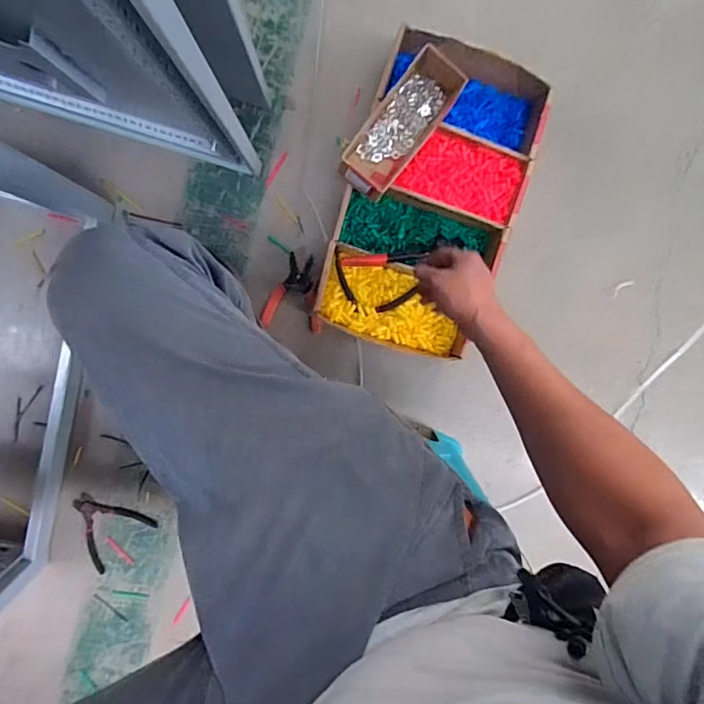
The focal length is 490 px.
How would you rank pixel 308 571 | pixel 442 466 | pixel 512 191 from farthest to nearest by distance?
pixel 512 191 > pixel 442 466 > pixel 308 571

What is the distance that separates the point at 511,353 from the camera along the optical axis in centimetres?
47.0

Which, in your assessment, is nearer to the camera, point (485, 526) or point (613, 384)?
point (485, 526)

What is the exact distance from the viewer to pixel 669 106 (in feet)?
3.178

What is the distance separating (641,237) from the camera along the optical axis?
980 mm

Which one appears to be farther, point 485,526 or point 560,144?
point 560,144

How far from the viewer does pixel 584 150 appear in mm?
970

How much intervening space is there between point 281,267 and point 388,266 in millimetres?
207

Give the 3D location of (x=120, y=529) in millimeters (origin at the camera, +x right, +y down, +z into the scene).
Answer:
(-444, 341, 934)

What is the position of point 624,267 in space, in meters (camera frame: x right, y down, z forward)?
(0.554, -0.173, 0.989)

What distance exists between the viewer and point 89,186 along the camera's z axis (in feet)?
2.887

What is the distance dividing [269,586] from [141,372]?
0.191 m

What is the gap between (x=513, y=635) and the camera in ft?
1.163

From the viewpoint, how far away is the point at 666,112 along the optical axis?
38.22 inches

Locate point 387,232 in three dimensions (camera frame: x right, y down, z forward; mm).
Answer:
(66, -220, 897)

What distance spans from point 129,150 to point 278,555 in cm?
80.0

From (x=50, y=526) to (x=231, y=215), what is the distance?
26.12 inches

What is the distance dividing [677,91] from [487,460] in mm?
825

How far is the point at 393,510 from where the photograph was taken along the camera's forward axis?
0.374 metres

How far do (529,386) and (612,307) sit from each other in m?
0.667

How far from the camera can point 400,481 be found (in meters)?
0.388

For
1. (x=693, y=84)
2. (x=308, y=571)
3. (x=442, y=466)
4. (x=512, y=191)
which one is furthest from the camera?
(x=693, y=84)

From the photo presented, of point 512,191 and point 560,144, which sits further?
point 560,144
